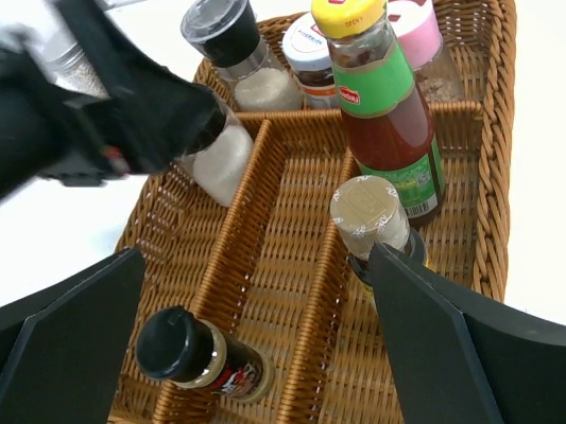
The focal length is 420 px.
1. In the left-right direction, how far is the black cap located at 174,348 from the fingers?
47 millimetres to the left.
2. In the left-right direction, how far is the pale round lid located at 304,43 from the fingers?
34 millimetres to the right.
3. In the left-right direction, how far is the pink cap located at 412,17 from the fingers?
100 millimetres to the right.
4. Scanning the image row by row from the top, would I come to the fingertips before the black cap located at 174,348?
Yes.
